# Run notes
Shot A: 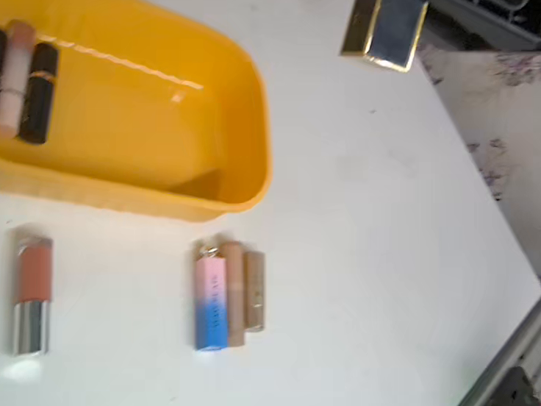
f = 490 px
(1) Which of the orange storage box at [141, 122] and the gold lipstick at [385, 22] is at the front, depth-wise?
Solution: The gold lipstick
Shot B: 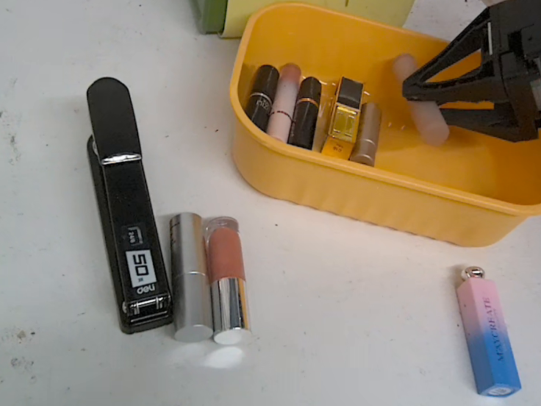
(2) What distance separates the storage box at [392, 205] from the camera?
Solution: 34.4 cm
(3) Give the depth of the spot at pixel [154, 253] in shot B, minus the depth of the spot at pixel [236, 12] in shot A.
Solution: -28.6 cm
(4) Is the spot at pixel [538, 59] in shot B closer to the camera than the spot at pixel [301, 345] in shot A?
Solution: Yes
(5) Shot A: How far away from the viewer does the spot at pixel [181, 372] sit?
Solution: 38.8 cm
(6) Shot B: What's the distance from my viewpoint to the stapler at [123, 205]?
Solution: 28.9 cm
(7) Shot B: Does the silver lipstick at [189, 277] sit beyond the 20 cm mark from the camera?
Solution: Yes
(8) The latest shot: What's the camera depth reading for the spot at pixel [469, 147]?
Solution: 43.9 cm
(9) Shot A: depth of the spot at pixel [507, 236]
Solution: 74.6 cm
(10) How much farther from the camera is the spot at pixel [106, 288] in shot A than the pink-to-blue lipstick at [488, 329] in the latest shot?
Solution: 5.4 cm
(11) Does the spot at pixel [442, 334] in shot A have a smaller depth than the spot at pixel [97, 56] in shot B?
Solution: No
